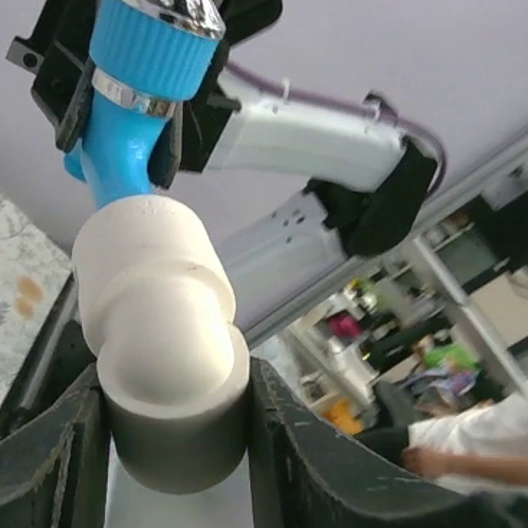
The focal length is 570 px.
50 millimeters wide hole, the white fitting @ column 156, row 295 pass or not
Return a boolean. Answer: true
